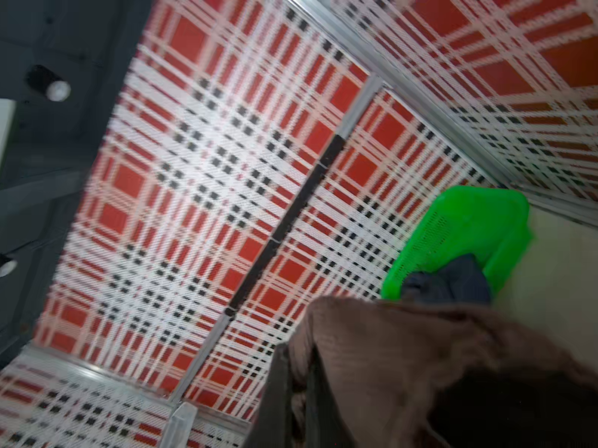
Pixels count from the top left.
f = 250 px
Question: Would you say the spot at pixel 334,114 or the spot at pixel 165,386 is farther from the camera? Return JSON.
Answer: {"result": "spot at pixel 165,386"}

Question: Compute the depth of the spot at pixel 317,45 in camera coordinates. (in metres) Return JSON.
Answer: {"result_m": 0.575}

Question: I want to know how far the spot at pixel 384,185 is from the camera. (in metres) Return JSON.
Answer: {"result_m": 0.723}

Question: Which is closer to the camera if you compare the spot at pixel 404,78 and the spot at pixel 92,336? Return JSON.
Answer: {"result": "spot at pixel 404,78"}

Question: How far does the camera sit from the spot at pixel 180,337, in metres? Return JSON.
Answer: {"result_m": 0.811}

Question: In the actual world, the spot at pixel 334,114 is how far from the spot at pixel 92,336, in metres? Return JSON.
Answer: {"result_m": 0.948}

